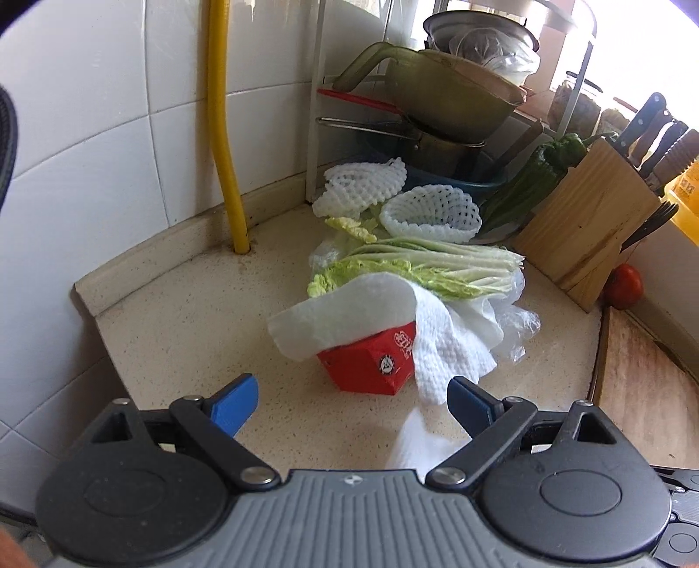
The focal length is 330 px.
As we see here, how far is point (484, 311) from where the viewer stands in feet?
0.738

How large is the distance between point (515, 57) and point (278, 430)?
0.452 m

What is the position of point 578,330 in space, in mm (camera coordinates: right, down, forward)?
(299, 40, 359)

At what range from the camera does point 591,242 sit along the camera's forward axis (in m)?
0.340

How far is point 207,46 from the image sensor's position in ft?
0.655

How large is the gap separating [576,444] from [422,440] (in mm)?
194

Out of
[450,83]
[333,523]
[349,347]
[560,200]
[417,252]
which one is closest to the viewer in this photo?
[333,523]

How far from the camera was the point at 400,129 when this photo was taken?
1.240ft

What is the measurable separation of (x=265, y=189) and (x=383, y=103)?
0.174 m

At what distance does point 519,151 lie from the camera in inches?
13.68

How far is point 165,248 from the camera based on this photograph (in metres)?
0.290

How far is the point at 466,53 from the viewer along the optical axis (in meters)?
0.293

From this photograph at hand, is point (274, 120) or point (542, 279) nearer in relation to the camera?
point (274, 120)

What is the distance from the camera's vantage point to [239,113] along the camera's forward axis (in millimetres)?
278

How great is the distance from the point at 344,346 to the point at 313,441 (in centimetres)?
7.9

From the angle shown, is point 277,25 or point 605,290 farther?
point 605,290

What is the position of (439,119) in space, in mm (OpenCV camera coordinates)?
(104, -218, 344)

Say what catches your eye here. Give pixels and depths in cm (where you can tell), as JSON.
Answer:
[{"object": "yellow pipe", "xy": [219, 131], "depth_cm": 25.5}, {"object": "red carton", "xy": [371, 365], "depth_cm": 20.7}, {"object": "wooden knife block", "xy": [590, 227], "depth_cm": 33.1}, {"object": "tomato", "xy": [627, 284], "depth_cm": 34.2}, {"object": "wooden cutting board", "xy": [642, 384]}]
